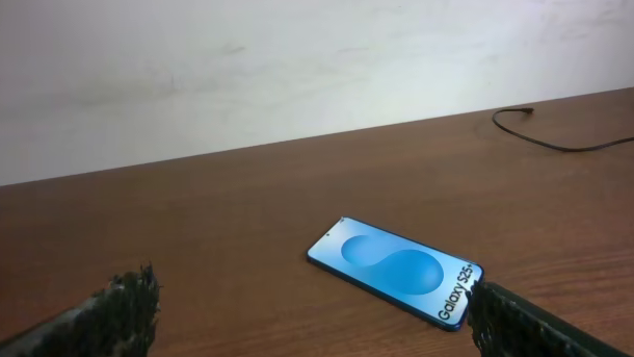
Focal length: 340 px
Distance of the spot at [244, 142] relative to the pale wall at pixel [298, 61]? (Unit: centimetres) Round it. My estimate is 17 cm.
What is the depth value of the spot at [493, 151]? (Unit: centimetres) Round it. Approximately 51 cm.
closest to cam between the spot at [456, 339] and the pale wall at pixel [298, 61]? I'd say the spot at [456, 339].
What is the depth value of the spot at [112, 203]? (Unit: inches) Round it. Estimated at 20 in.
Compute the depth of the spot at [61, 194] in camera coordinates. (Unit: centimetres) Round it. Roughly 55 cm.
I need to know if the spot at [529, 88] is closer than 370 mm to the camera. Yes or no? No.
